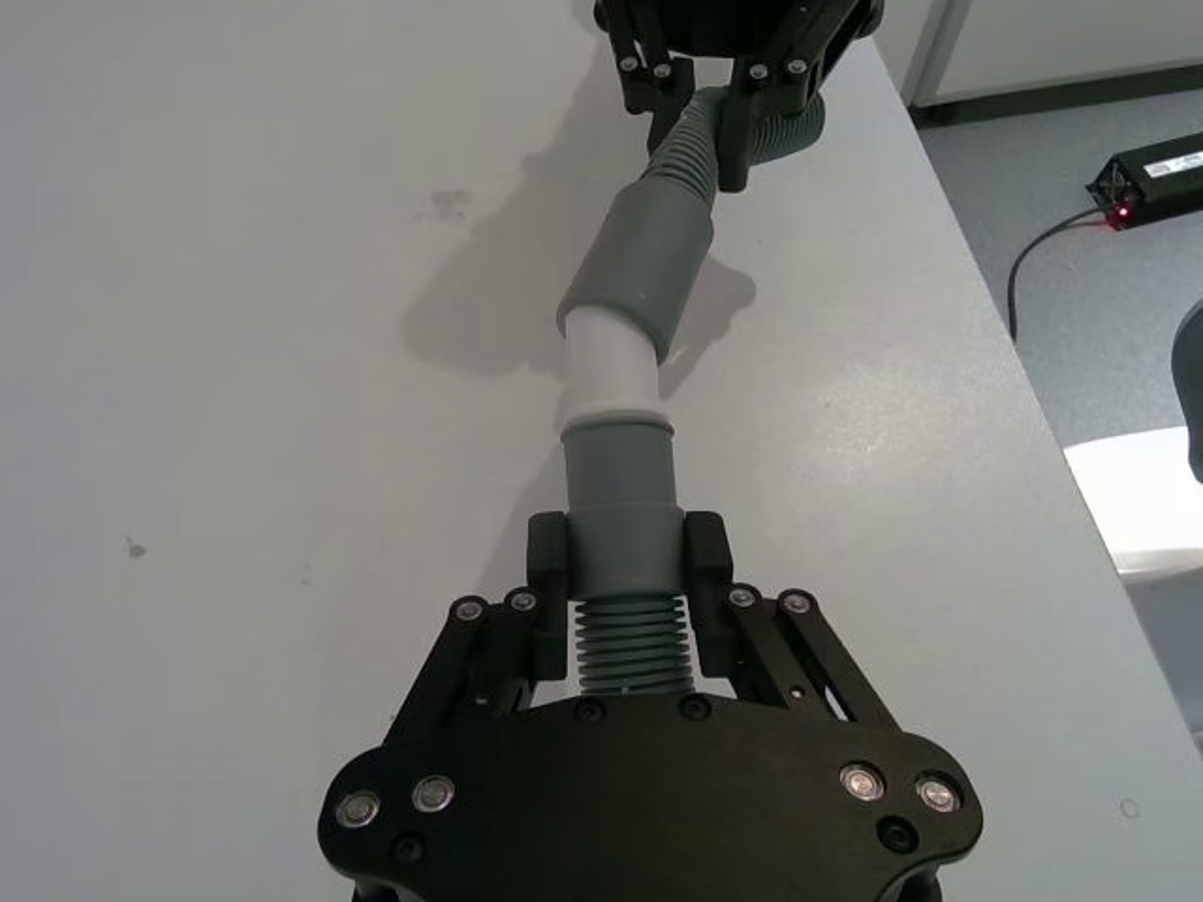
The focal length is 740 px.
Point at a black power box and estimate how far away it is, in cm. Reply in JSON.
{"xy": [1151, 183], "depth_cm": 106.8}
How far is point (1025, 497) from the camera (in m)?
0.245
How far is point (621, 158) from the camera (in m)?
0.309
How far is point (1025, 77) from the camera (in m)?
1.194
